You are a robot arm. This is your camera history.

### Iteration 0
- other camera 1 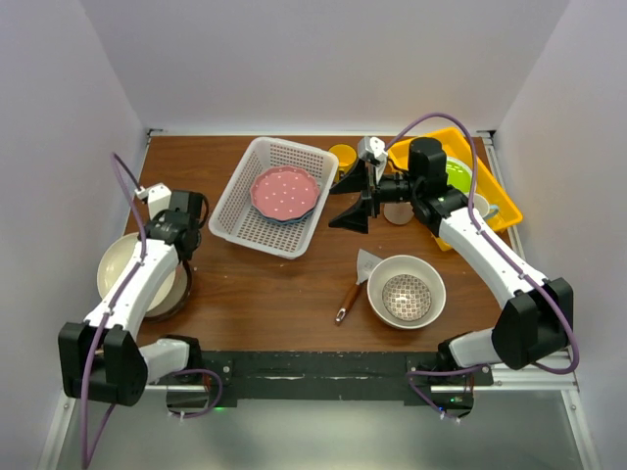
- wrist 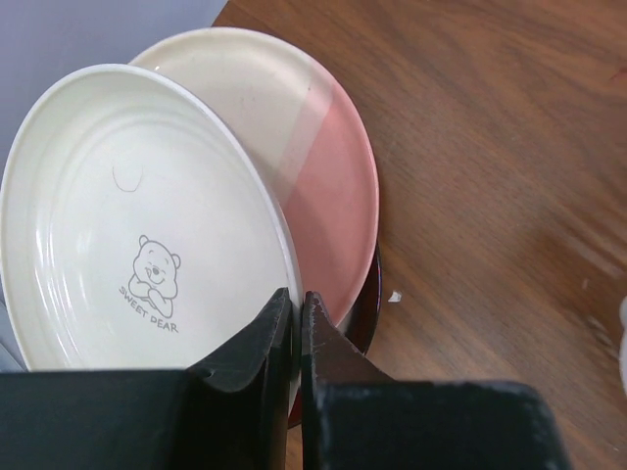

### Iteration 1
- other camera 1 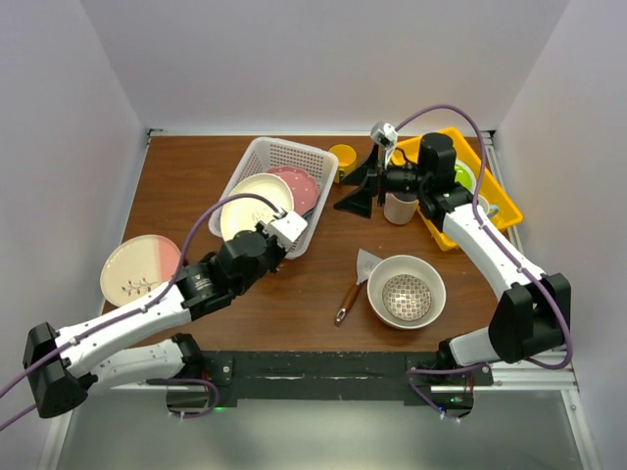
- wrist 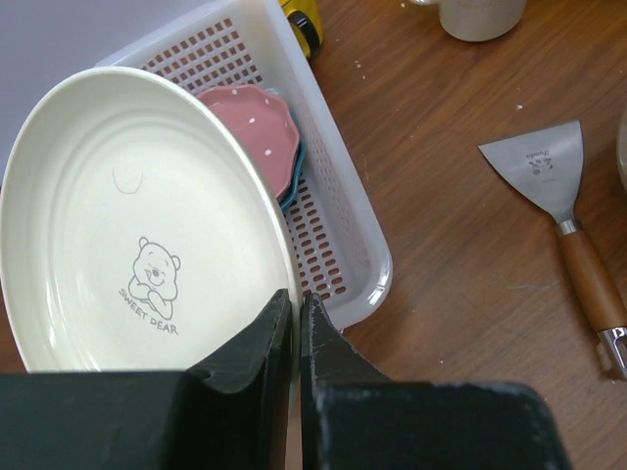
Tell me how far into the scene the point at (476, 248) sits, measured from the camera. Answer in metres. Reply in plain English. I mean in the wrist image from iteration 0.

Somewhere near 0.232 m.

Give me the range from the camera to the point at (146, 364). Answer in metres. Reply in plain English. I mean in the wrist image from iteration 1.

The depth is 0.191 m.

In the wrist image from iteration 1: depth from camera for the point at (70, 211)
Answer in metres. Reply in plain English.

The point at (70, 211) sits about 0.199 m away.

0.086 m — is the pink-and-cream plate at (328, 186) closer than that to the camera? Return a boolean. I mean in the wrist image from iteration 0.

false

